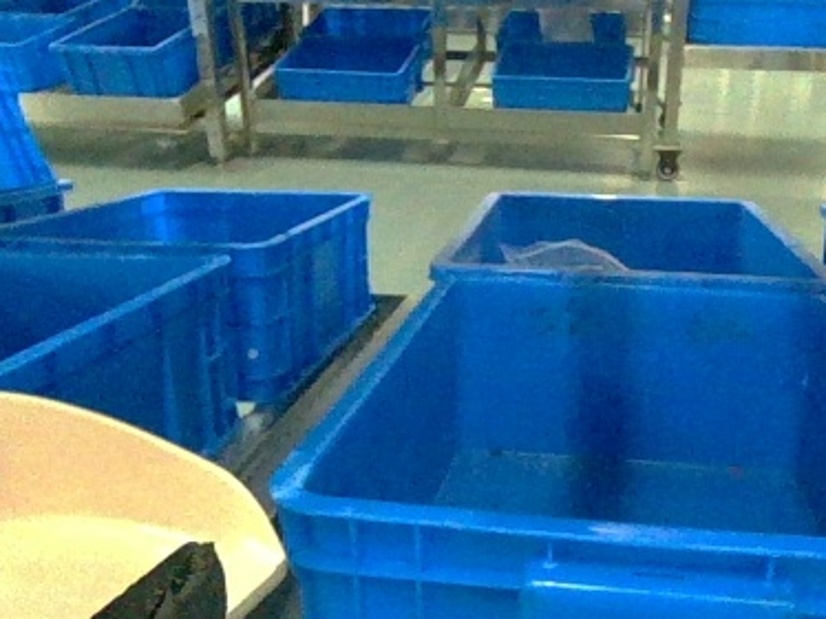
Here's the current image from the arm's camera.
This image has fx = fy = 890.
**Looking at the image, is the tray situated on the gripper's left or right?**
left

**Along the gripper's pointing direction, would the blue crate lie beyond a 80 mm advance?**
Yes

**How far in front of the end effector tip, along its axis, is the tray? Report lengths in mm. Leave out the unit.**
193

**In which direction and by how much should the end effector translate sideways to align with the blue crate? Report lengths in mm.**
50 right

